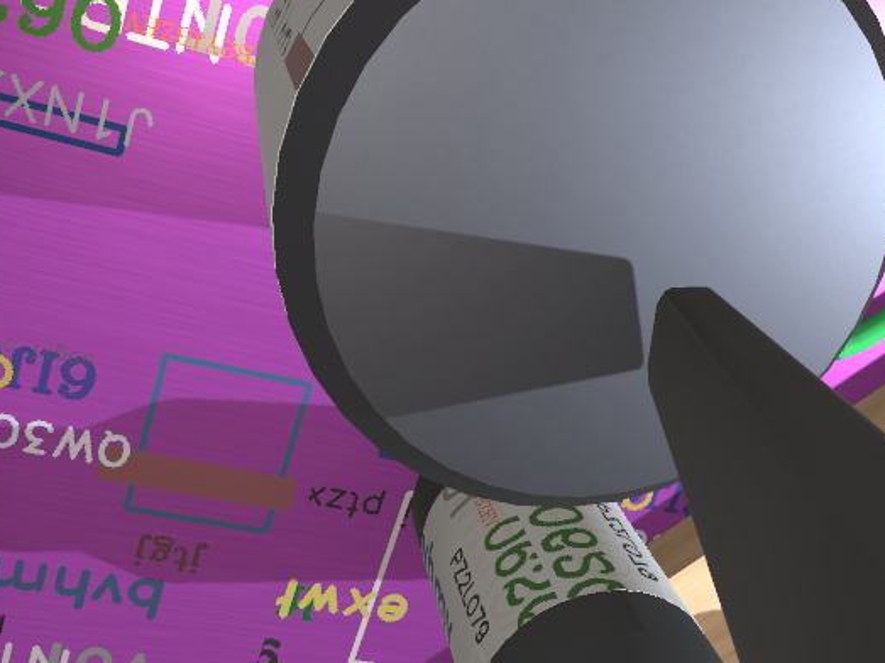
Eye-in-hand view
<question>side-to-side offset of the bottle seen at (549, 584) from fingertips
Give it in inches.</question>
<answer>The arm's lateral step to align the jaws with the bottle seen at (549, 584) is 1.6 inches to the right.</answer>
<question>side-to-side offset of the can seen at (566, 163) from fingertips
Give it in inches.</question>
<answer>The arm's lateral step to align the jaws with the can seen at (566, 163) is 1.2 inches to the right.</answer>
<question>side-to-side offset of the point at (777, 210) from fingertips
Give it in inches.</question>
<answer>The arm's lateral step to align the jaws with the point at (777, 210) is 2.1 inches to the right.</answer>
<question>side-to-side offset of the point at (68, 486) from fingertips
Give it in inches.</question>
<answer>The arm's lateral step to align the jaws with the point at (68, 486) is 2.5 inches to the left.</answer>
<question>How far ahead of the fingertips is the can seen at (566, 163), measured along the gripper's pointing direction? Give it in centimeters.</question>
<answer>Depth-wise, along the approach, the can seen at (566, 163) lies in front of the fingers by 0.5 centimeters.</answer>
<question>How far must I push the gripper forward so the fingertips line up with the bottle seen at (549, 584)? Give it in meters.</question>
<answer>Ignoring sideways offset, the bottle seen at (549, 584) is ahead of the fingertips along the approach axis by 0.040 meters.</answer>
